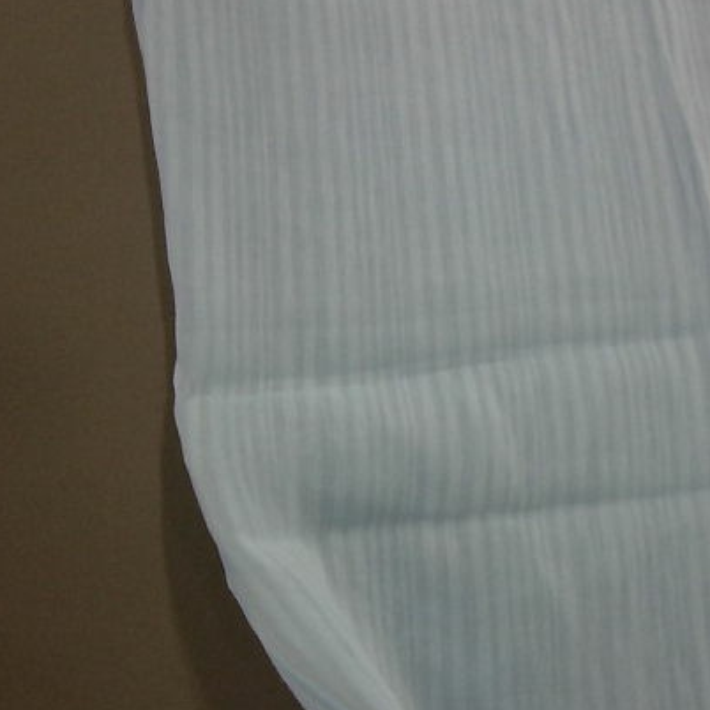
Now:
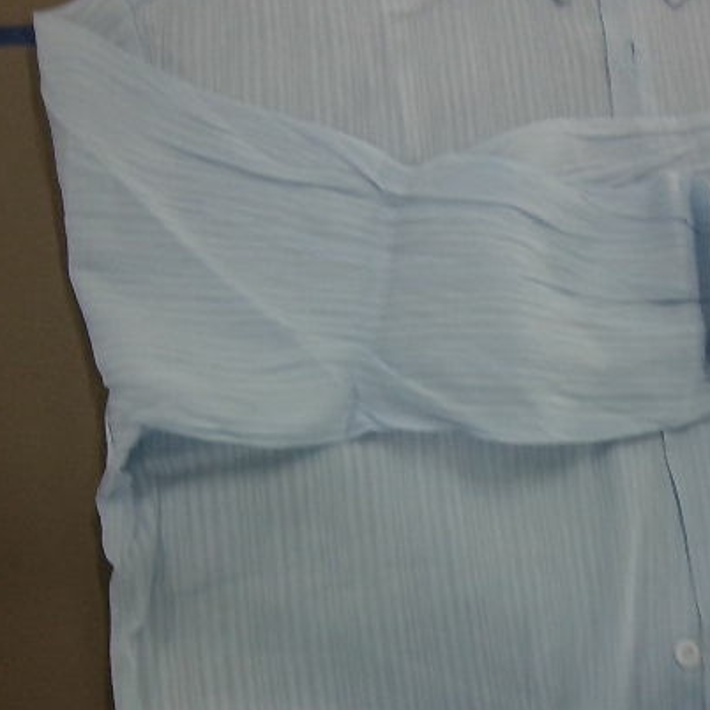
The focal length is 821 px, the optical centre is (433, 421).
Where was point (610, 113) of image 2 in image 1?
out of view
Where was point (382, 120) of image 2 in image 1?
out of view
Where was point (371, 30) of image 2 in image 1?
out of view
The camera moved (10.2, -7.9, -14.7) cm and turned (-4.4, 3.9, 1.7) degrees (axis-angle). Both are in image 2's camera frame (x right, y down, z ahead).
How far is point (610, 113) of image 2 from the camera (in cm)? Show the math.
In image 1: out of view, so can't triangulate
Depth: about 42.4 cm
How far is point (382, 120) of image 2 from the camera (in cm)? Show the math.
In image 1: out of view, so can't triangulate
Depth: about 39.8 cm
